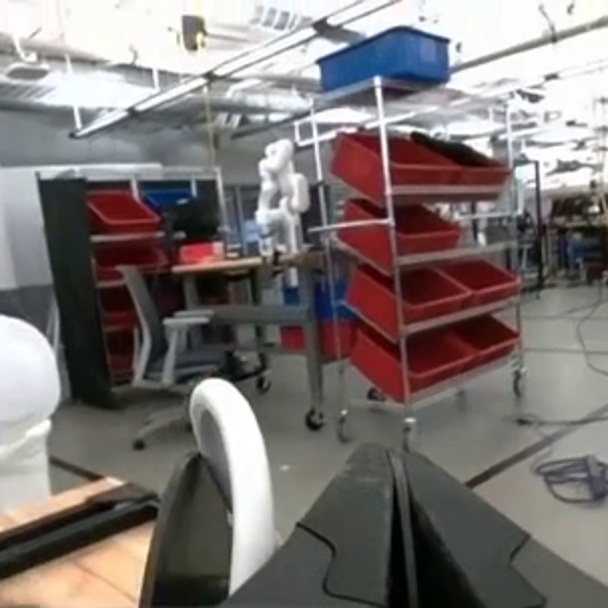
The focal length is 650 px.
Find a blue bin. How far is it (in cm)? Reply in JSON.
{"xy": [402, 57], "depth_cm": 287.6}
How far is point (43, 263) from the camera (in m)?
4.708
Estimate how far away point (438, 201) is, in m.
3.293
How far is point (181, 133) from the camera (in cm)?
544.9
